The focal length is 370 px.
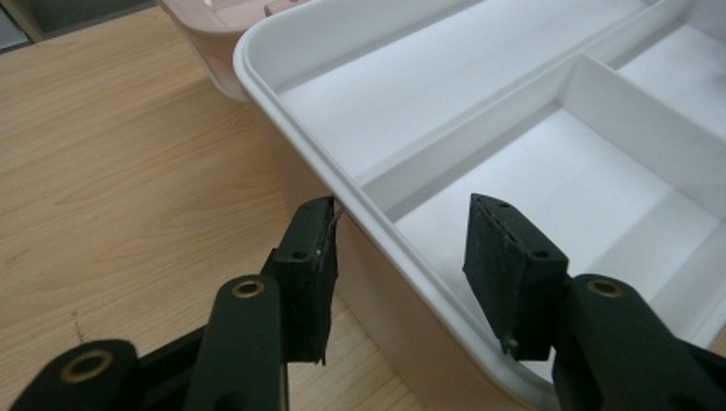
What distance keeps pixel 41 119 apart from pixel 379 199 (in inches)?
12.09

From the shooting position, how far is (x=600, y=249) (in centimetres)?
10.6

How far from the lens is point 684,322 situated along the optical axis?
7.9cm

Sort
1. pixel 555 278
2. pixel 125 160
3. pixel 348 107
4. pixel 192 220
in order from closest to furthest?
pixel 555 278, pixel 348 107, pixel 192 220, pixel 125 160

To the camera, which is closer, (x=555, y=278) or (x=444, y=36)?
(x=555, y=278)

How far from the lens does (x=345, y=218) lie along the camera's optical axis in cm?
9.2

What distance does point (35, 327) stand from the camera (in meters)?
0.202

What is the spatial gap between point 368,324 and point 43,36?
160.1 centimetres

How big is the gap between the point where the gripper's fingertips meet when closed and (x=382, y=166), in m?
0.024

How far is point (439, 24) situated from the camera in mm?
178

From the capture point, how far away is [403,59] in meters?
0.164

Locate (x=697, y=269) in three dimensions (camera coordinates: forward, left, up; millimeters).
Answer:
(96, -87, -17)

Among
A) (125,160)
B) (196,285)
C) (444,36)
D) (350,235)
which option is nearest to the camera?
(350,235)

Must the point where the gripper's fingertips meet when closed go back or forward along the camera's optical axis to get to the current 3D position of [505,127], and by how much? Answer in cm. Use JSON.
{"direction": "forward", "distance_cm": 2.1}

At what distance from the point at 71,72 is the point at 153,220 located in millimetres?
175

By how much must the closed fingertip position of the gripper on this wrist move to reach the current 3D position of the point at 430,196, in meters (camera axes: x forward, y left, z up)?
(0.005, -0.012, 0.011)

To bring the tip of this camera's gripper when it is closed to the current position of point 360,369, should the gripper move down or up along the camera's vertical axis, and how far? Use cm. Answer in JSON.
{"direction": "down", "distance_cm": 7.9}

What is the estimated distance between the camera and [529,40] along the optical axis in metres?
0.174

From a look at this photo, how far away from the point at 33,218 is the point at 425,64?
259 mm

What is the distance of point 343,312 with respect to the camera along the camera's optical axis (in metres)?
0.210

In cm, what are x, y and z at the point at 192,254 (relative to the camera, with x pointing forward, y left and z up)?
(22.7, 10.5, -3.0)

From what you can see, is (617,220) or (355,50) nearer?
(617,220)

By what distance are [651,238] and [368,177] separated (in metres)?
0.085

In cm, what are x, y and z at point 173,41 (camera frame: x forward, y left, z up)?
(33.1, 17.0, 14.7)

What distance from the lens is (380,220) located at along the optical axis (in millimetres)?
80

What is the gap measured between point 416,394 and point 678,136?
15.0cm
